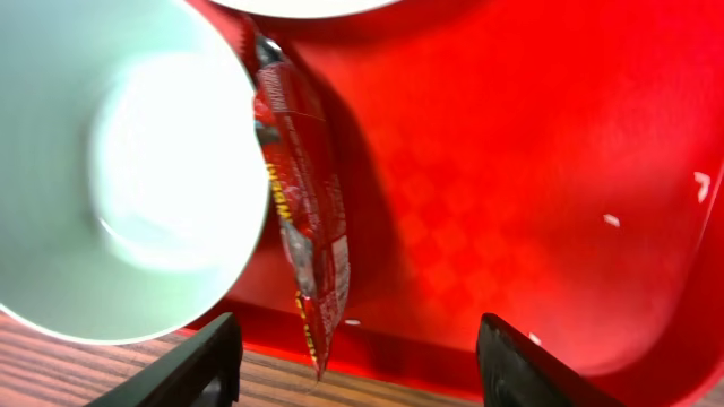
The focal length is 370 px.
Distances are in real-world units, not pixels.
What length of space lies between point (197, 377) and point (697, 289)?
7.38 inches

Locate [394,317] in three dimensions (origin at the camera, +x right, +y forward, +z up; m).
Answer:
(0.014, 0.165, -0.051)

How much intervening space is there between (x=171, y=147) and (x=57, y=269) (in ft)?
0.22

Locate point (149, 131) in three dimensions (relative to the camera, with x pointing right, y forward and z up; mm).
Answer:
(-93, 160, 32)

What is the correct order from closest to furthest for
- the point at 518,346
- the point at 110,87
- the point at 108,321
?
1. the point at 518,346
2. the point at 108,321
3. the point at 110,87

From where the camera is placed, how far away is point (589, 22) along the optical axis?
147 mm

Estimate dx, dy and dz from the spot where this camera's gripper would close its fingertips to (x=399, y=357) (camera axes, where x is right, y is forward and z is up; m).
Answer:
(0.017, 0.065, -0.034)

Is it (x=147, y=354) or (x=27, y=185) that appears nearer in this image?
(x=27, y=185)

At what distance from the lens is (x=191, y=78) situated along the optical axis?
153mm

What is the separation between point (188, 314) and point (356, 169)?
0.278ft

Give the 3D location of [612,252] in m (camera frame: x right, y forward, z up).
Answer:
(0.107, 0.156, -0.021)

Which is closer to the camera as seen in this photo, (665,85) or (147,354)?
(665,85)

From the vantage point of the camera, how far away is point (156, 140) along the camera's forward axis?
16.0 centimetres

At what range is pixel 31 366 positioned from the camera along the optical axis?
17.9 centimetres

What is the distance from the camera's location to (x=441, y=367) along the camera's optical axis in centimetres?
16.0

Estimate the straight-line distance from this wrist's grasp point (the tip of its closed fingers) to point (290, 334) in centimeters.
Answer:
7.3

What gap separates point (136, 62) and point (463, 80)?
135mm

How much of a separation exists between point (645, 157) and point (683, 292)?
0.195 ft

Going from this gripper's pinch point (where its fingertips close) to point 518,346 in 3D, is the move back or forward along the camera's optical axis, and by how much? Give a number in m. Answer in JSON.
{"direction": "back", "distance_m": 0.021}

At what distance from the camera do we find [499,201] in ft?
0.51

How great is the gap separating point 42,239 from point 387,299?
14.6 cm

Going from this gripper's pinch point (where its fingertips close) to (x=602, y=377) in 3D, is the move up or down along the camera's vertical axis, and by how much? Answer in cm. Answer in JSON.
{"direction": "down", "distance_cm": 4.3}

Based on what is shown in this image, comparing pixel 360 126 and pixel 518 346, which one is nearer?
pixel 518 346

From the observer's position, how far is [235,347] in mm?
92

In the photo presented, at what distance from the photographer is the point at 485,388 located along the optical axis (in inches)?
3.55

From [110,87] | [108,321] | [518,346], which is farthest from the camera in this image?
[110,87]

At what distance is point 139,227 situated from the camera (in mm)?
165
